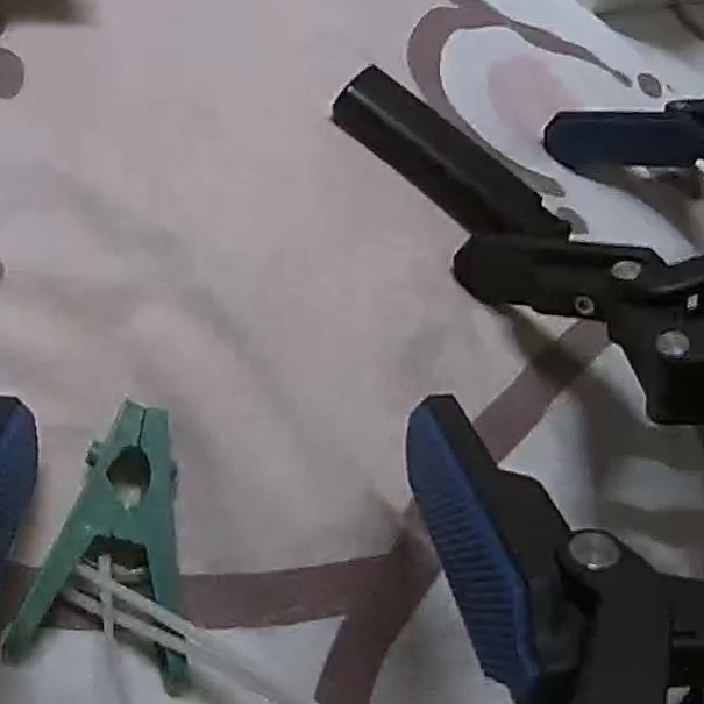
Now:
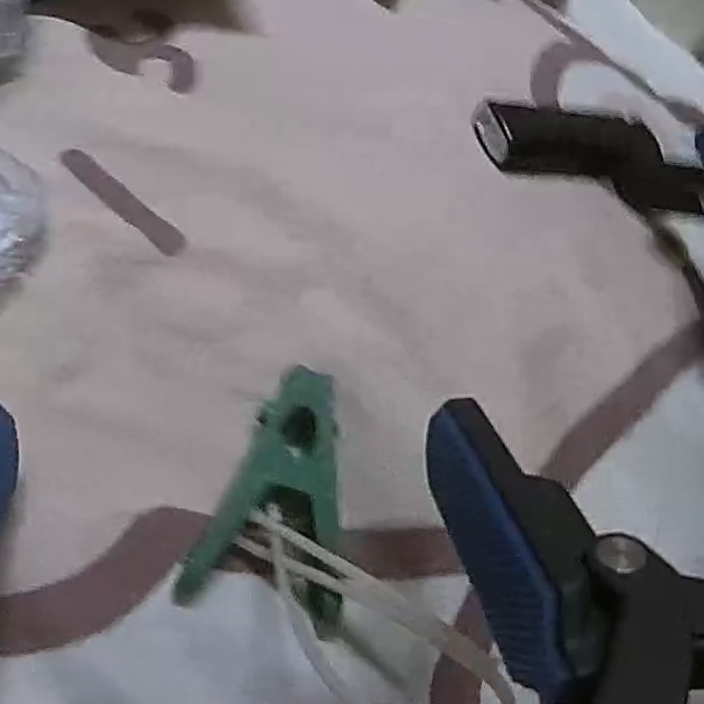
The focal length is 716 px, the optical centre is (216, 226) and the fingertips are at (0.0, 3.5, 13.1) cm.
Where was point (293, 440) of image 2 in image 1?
[124, 483]
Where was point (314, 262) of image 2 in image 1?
[147, 278]
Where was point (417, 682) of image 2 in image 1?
out of view
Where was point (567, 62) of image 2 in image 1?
[451, 27]
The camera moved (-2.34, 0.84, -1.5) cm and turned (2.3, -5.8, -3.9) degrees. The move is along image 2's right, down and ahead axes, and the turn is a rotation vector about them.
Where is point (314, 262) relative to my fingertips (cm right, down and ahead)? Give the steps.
In image 1: (147, 278)
Lens distortion: small
Corrected for the turn = (147, 278) rotated by (-2.3, 5.8, 3.9) degrees = (215, 304)
Parallax in x = 215 - 314 = -99 px
Pixels from centre = 215 - 216 = -1 px
Depth = (focal length × move right - pixels from centre × move ahead) / parallax = (716 × (-2.34) - (-1) × (-1.5)) / (-99) = (-1675.44 - 1.5) / (-99) = -1676.94 / (-99) = 16.9 cm
Right of the camera = (x - centre x) × depth / focal length = (314 - 216) × 16.9 / 716 = 2.3 cm
Down from the camera = (y - centre y) × depth / focal length = (262 - 226) × 16.9 / 716 = 0.8 cm
From the fingertips = (right, down, depth) - fingertips = (2.3, 0.8, 16.9) - (0.0, 3.5, 13.1) = (2.3, -2.7, 3.8) cm
If I closed now, would that point be between the fingertips? no
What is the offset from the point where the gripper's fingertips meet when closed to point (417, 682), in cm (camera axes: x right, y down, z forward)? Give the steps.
In image 1: out of view, so can't triangulate
Depth by eye ≈ 11.7 cm
Right of the camera ≈ 4.0 cm
Down from the camera ≈ 9.0 cm
From the fingertips = (right, down, depth) - fingertips = (4.0, 9.0, 11.7) - (0.0, 3.5, 13.1) = (4.0, 5.5, -1.4) cm
If I closed now, would that point be between the fingertips? no
